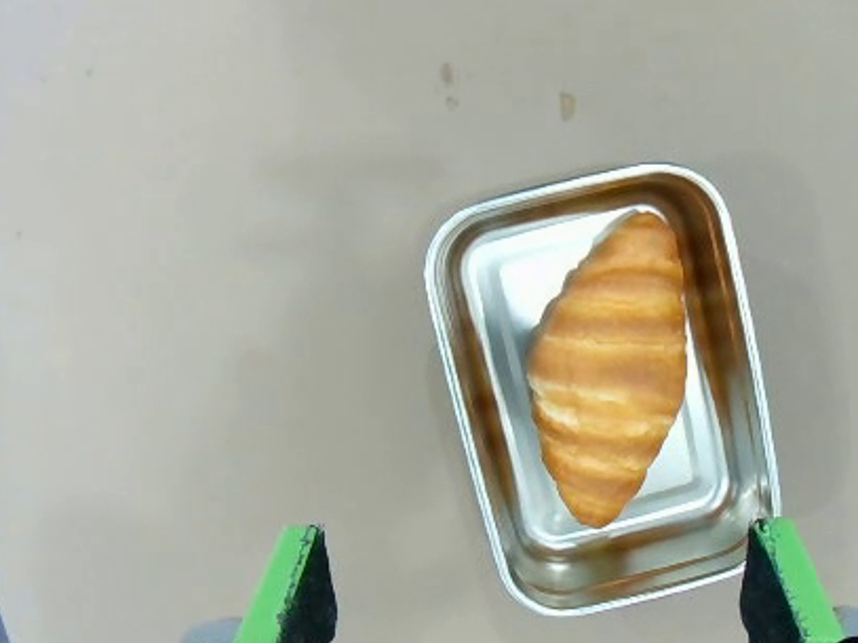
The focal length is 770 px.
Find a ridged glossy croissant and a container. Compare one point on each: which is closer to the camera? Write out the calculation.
Ridged glossy croissant: at (608, 353), depth: about 32.0 cm
Container: at (504, 254), depth: about 35.5 cm
Compare the depths: 32.0 < 35.5
Closer to the camera: ridged glossy croissant
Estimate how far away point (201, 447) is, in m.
0.368
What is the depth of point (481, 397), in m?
0.363
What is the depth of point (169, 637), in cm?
38.4
